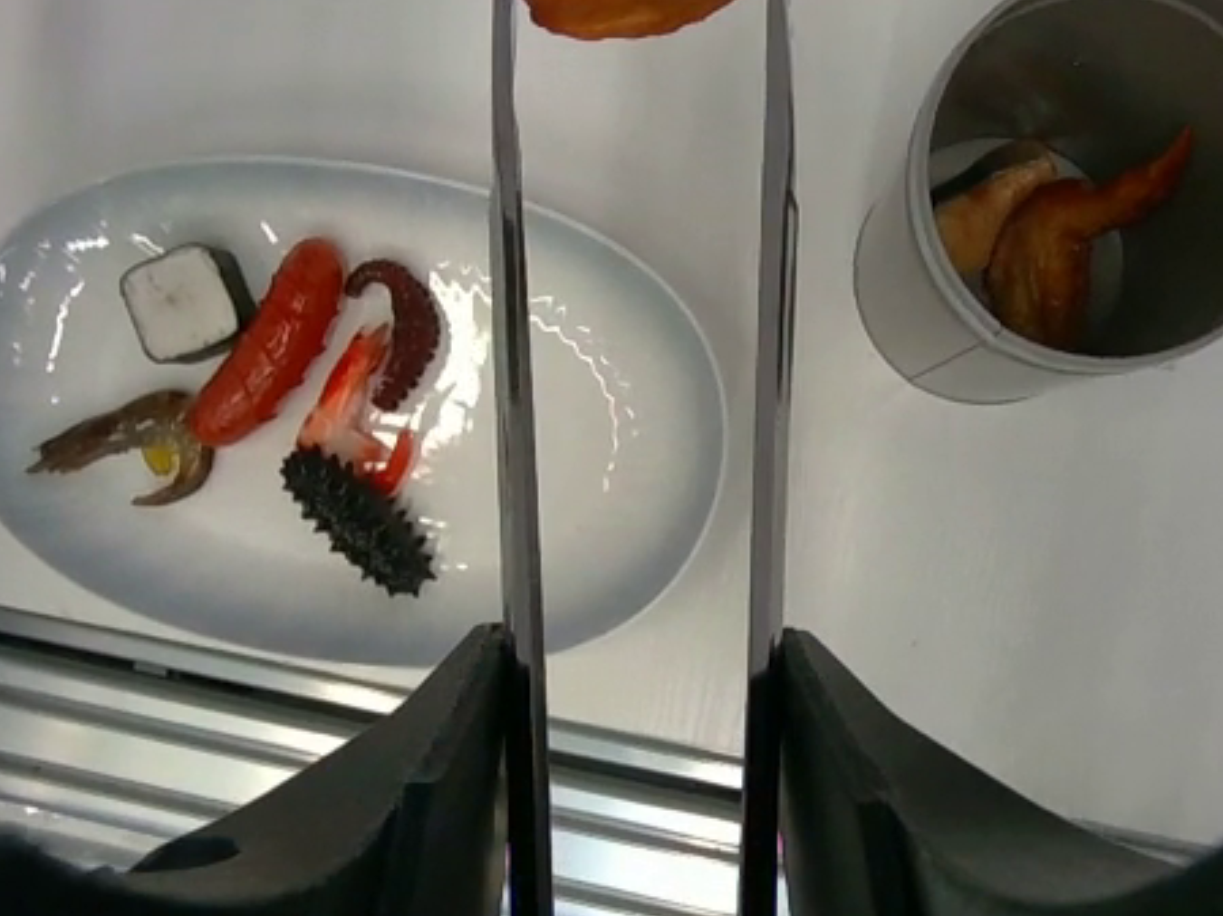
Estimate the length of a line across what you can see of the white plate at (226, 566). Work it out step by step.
Real span: about 18.9 cm
Edges: (224, 161), (224, 637)
Apparent span = 637 - 161 = 476 px
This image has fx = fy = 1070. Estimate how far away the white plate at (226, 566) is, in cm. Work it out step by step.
Distance = focal length * real span / apparent span = 1070 * 18.9 / 476 = 42.5 cm
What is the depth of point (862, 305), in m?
0.418
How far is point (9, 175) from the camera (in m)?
0.456
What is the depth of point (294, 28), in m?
0.443
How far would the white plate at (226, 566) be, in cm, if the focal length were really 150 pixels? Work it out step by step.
Distance = focal length * real span / apparent span = 150 * 18.9 / 476 = 6.0 cm
